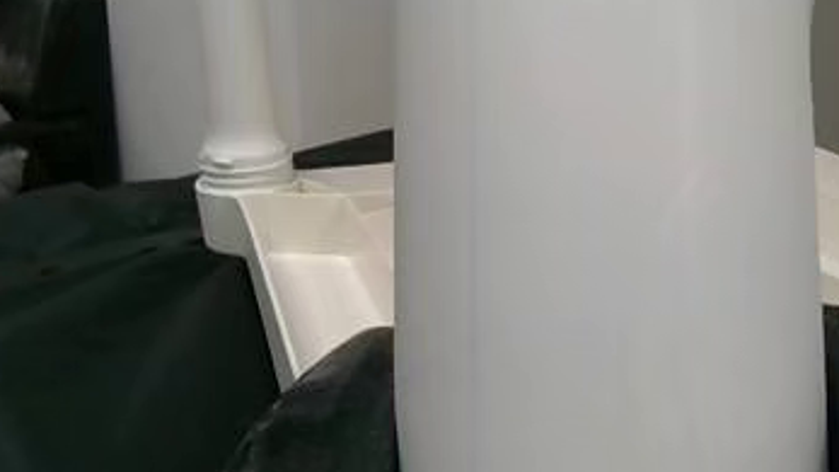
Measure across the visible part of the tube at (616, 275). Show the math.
True size: about 3.3 cm
Endpoints: (397, 276), (817, 275)
Apparent size = sqrt((817 - 397)^2 + (276 - 275)^2) = 420 px
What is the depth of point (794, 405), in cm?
7.2
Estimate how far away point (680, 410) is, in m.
0.068
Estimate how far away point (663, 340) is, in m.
0.068
